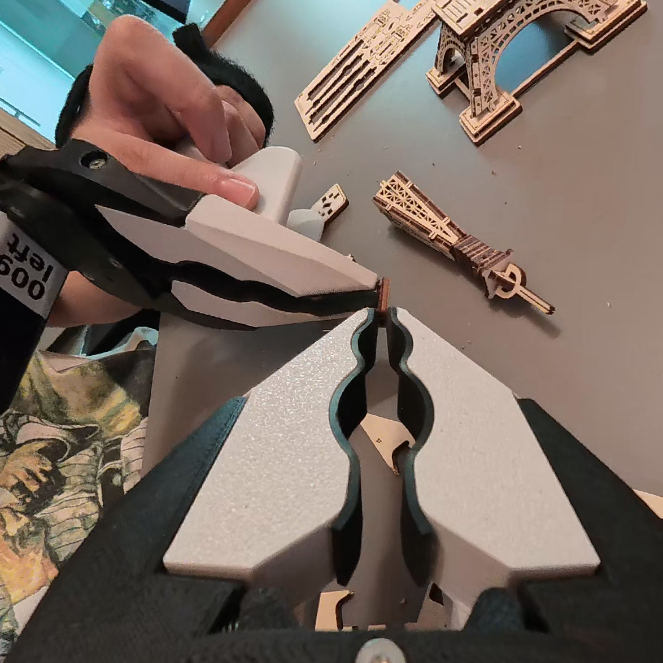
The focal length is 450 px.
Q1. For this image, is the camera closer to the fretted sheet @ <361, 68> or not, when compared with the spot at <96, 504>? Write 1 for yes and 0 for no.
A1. 0

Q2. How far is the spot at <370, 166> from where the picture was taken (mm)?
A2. That's 277 mm.

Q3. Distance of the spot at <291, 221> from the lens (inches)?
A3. Looks like 11.9 in.

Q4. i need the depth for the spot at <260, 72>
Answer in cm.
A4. Approximately 52.7 cm.

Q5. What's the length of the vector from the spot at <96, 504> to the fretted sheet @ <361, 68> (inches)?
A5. Estimated: 13.9 in.

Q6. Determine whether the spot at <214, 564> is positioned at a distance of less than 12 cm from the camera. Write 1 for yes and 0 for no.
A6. 1

